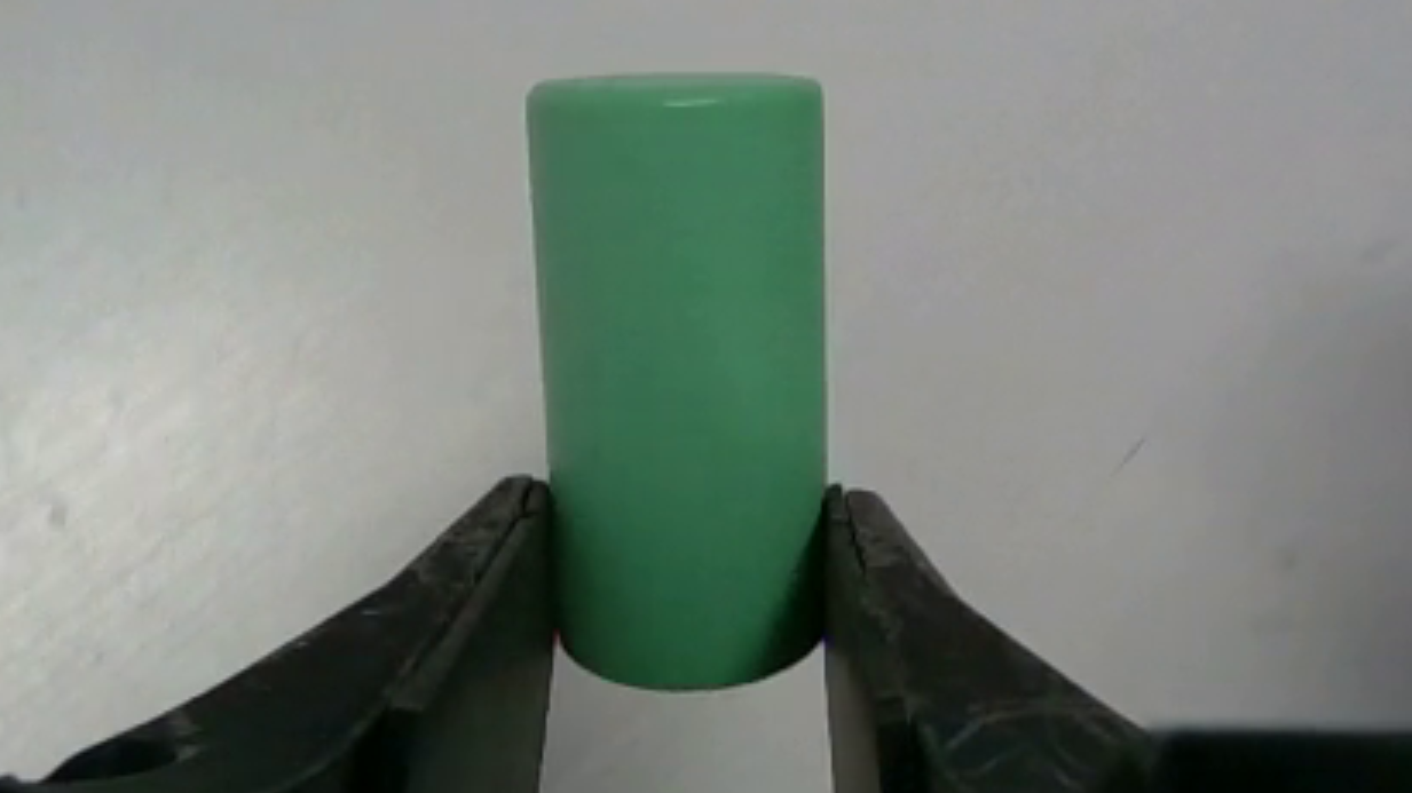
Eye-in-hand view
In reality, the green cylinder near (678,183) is 27 millimetres wide.
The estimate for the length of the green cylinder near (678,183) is 59 millimetres.
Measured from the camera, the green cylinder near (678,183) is 120 millimetres away.
